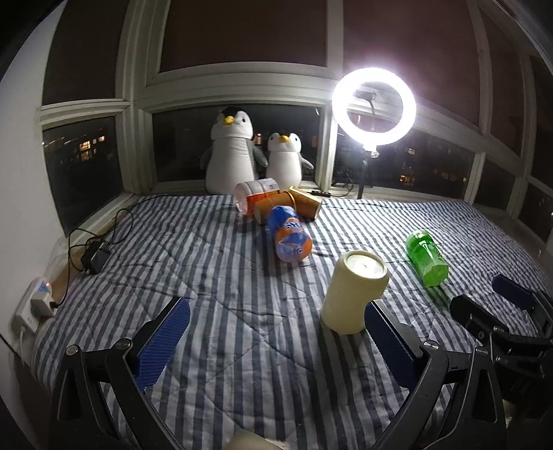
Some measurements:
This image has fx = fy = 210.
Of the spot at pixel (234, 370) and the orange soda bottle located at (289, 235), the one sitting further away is the orange soda bottle located at (289, 235).
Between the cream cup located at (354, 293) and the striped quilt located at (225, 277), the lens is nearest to the cream cup.
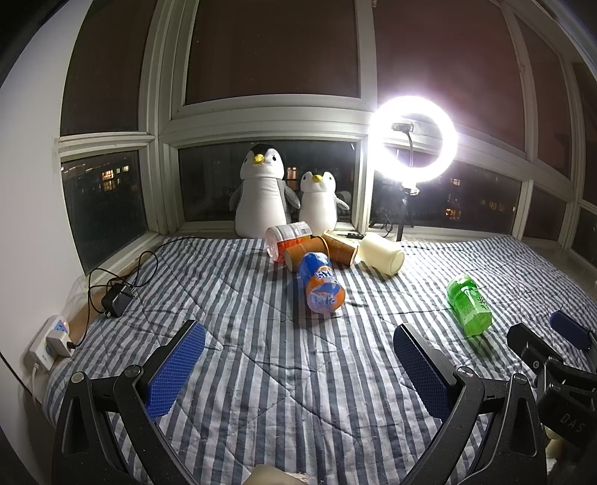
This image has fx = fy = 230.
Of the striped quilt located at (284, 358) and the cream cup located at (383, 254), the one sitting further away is the cream cup.
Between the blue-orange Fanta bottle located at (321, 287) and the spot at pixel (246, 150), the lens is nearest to the blue-orange Fanta bottle located at (321, 287).
